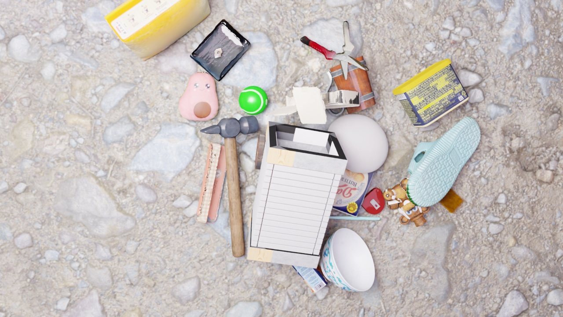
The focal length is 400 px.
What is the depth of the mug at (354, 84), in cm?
92.7
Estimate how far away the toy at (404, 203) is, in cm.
95.0
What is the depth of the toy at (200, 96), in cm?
90.4
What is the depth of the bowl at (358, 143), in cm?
91.4
